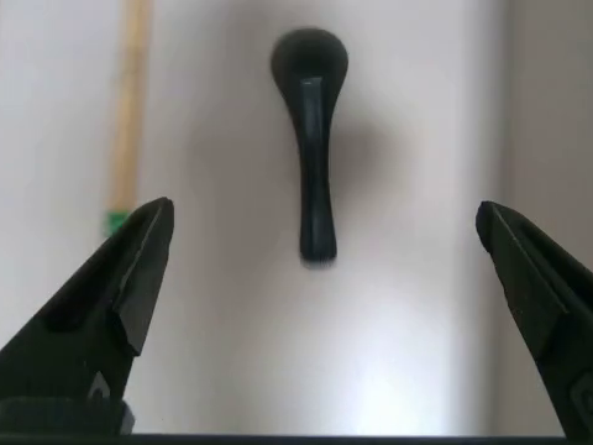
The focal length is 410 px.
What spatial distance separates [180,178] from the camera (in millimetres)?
257

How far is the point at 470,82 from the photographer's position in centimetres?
25.7

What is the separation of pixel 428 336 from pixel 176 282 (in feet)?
0.54

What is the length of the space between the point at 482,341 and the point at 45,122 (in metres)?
0.31

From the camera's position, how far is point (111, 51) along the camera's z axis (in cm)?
25.2

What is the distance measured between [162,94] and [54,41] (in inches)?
2.77

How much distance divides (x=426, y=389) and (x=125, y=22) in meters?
0.29

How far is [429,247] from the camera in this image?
0.847 feet

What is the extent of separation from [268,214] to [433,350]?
13.5cm

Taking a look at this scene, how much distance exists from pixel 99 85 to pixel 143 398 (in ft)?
0.65

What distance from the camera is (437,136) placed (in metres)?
0.26

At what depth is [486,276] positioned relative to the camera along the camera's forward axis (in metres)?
0.26

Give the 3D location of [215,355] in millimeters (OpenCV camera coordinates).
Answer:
(-51, 83, 252)

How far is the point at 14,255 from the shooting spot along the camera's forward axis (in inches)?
9.78

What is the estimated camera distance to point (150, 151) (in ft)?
0.84

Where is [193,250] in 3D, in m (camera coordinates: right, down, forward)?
(-0.065, 0.018, 0.256)

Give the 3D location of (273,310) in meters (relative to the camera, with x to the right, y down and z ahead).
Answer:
(-0.014, 0.056, 0.255)

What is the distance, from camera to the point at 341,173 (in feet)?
0.85
